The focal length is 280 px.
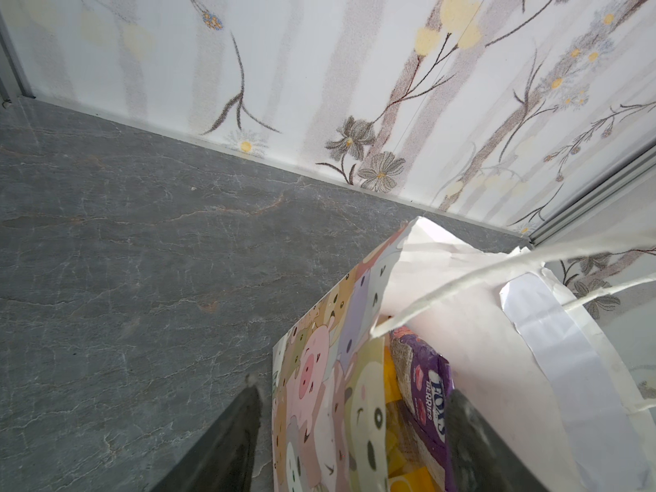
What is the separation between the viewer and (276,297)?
39.0cm

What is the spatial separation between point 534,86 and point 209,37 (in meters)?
0.570

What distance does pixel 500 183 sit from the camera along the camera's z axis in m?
0.663

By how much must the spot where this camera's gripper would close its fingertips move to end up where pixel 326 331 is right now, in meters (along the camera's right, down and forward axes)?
(-0.008, 0.006, 0.101)

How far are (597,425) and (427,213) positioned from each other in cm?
51.8

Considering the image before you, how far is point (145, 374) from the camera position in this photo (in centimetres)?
29.4

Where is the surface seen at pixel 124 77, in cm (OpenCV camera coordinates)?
(-30.4, -23.7, 44.1)

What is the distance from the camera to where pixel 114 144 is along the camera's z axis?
0.428 metres

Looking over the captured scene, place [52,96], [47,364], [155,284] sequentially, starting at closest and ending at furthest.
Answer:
[47,364], [155,284], [52,96]

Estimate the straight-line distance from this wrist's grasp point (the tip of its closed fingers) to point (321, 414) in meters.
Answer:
0.076

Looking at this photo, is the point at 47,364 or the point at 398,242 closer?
the point at 398,242

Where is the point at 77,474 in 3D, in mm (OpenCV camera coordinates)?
(-202, 173, 244)

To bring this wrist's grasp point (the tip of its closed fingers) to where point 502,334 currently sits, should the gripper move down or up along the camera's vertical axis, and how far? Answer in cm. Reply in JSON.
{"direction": "down", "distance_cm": 2.3}

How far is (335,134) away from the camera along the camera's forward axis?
0.535 metres

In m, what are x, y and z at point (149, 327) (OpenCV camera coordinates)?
(-0.192, 0.083, 0.317)

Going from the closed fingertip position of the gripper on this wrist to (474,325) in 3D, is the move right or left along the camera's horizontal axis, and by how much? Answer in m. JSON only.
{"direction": "right", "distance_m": 0.127}

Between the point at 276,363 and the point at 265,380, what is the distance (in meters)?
0.038

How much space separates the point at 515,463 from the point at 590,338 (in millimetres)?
197

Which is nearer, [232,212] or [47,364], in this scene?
[47,364]

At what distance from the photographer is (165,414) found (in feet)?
0.928

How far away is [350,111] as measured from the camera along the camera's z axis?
50.4 centimetres

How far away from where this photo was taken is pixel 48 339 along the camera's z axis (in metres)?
0.285

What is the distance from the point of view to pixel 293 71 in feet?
1.472

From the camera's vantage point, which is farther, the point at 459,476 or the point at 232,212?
the point at 232,212

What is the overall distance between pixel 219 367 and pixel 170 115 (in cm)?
40.0

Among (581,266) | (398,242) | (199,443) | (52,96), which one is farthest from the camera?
(581,266)
